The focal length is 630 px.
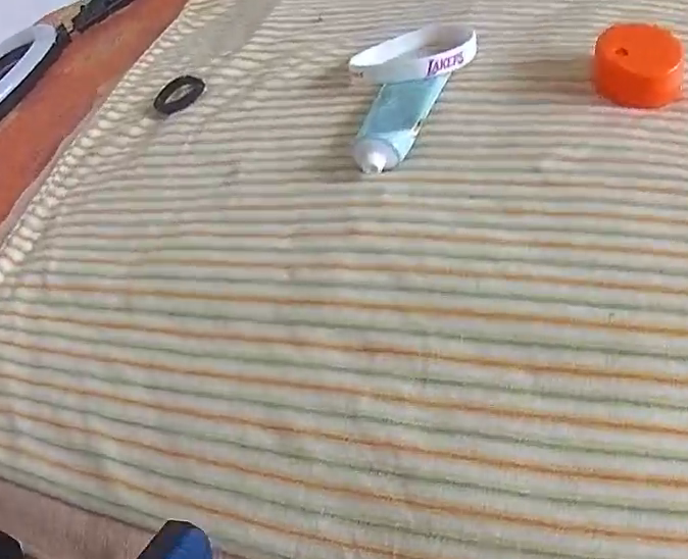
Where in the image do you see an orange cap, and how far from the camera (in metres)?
[639, 66], 0.264 metres

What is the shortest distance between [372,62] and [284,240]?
14.0cm

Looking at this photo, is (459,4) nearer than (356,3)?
Yes

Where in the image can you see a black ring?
[180, 94]

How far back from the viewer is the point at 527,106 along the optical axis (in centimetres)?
30.0

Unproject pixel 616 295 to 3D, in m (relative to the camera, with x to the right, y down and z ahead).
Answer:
(0.098, 0.005, 0.212)

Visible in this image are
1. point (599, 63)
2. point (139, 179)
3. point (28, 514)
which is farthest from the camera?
point (139, 179)

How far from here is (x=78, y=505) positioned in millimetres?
232

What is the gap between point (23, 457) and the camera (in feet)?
0.835

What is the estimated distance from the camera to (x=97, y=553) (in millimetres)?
220

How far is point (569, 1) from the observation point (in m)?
0.359

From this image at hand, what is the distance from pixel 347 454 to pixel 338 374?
33 mm

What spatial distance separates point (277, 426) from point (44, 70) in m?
0.606

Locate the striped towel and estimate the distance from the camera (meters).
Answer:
(458,352), 0.220 meters

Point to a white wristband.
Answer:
(414,53)

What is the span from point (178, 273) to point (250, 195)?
5.5cm

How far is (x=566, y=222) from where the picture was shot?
0.798 ft

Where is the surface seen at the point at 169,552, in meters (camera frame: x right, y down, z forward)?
(-0.031, 0.045, 0.098)

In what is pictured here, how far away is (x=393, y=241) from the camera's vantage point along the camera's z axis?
262 millimetres

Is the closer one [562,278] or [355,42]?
[562,278]

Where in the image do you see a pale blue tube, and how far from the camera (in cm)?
[394,128], 29.6 cm

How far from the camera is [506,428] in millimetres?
196
